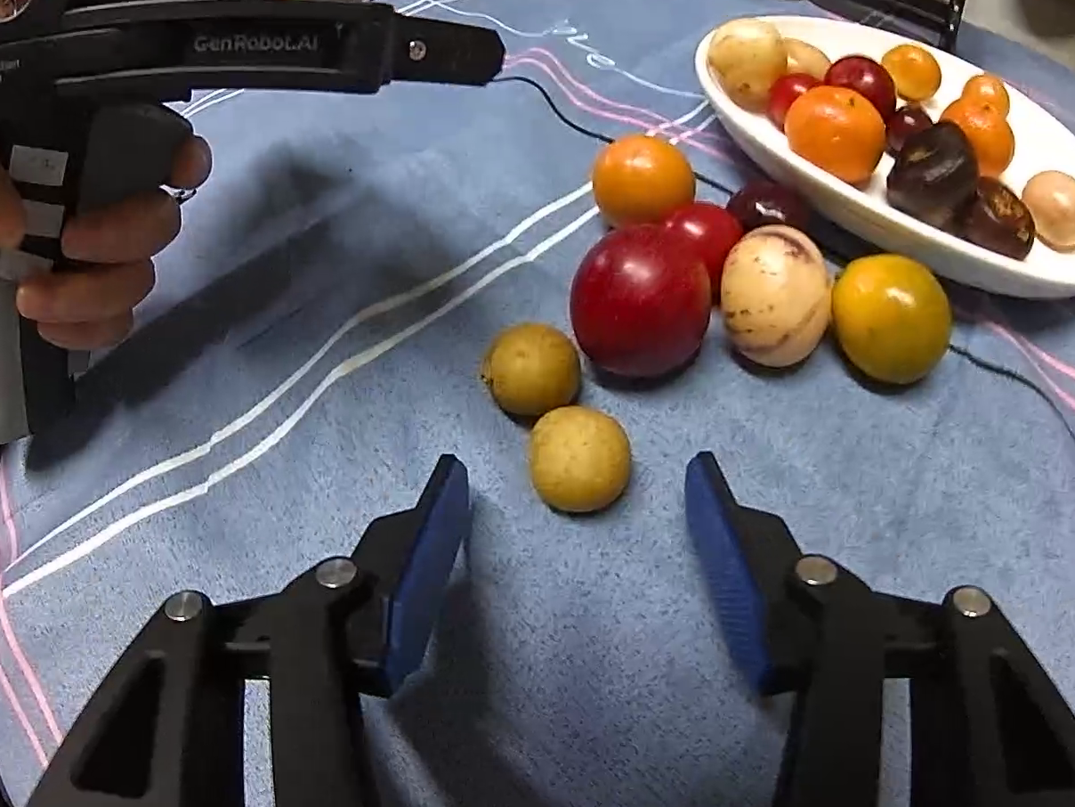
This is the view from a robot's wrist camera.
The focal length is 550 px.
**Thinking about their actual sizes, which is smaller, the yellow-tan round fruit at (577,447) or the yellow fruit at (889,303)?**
yellow-tan round fruit

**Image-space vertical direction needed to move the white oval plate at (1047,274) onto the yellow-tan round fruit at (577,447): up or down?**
down

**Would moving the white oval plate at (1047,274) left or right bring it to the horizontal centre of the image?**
left

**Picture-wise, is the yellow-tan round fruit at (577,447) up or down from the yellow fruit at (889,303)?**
down

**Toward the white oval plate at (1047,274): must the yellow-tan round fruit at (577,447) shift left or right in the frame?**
right

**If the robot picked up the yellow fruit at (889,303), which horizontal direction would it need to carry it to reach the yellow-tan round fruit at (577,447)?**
left

